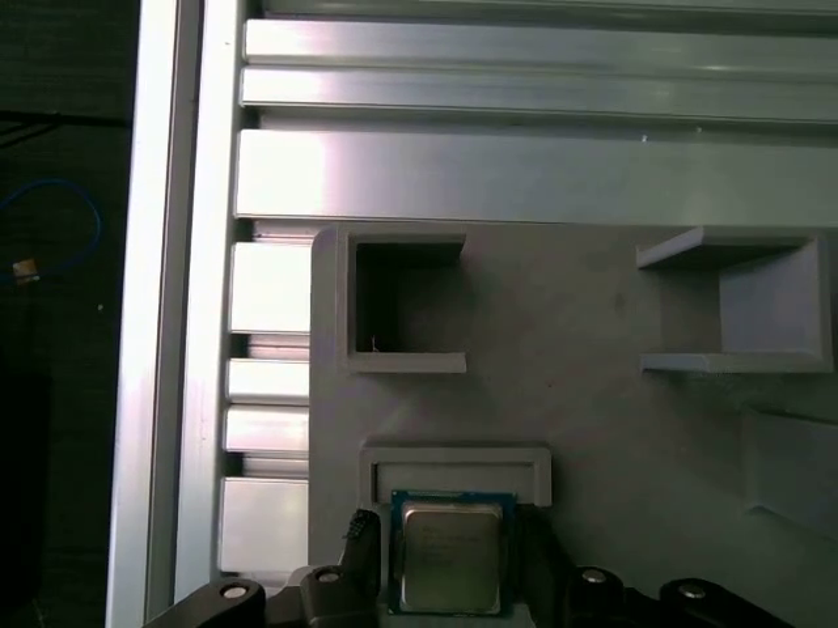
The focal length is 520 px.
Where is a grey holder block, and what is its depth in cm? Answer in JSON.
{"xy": [743, 291], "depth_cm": 15.9}
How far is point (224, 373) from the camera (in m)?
0.176
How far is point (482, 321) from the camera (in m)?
0.170
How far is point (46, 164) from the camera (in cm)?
105.2
